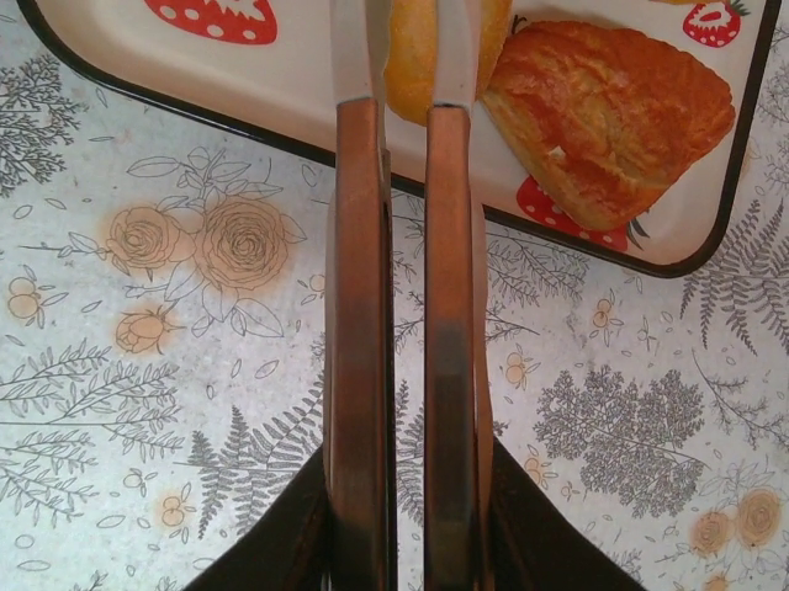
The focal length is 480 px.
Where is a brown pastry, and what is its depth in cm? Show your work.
Pixel: (607, 113)
Edges: (531, 24), (675, 180)
Size in pixels = √((675 - 531)² + (180 - 24)²) = 212 px
Physical size ≈ 9.9 cm
Distance from the camera = focal length × physical size / size in pixels = 480 × 9.9 / 212 = 22.4 cm
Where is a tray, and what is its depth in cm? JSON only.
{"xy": [253, 76], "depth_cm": 20.9}
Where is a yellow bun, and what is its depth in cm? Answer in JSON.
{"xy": [409, 73], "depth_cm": 19.9}
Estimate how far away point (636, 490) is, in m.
0.284
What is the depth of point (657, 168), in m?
0.218
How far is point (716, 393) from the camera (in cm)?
29.8
